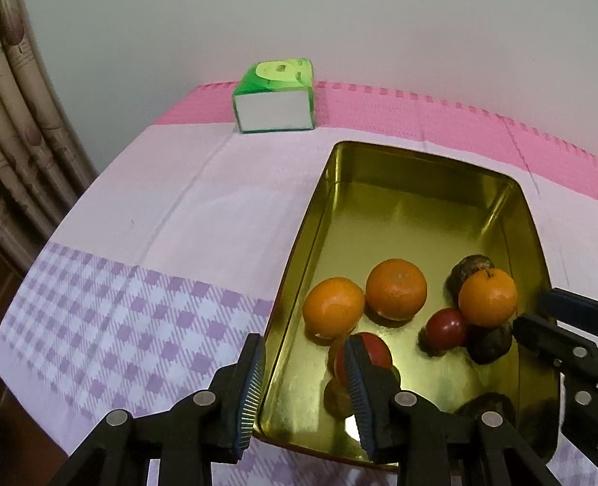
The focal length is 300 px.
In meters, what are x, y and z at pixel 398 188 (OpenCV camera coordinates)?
(0.095, -0.054, 0.271)

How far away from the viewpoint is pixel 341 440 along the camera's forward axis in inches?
5.76

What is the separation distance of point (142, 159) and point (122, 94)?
399mm

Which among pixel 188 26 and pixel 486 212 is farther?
pixel 188 26

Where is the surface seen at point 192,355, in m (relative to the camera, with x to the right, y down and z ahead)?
(-0.074, 0.077, 0.186)

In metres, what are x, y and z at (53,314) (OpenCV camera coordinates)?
(-0.244, 0.064, 0.211)

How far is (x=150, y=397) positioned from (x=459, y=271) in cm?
24.0

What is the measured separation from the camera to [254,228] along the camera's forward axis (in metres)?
0.255

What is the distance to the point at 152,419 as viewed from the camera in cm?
6.6

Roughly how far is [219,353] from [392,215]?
182mm

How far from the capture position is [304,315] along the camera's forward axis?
17.8cm

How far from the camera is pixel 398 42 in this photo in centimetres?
36.5

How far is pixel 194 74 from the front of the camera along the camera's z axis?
1.636ft

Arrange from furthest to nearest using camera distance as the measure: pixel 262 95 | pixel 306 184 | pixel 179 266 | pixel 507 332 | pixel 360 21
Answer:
1. pixel 360 21
2. pixel 262 95
3. pixel 306 184
4. pixel 179 266
5. pixel 507 332

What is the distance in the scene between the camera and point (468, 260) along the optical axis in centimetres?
19.6

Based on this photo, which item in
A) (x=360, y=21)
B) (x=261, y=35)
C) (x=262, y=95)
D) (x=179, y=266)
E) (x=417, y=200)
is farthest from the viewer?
(x=261, y=35)

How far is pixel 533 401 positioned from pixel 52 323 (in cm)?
40.0

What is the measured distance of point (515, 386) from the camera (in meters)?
0.149

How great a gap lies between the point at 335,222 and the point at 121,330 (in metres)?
0.201

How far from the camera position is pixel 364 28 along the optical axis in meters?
0.364

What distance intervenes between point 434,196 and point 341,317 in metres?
0.167

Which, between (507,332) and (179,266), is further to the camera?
(179,266)
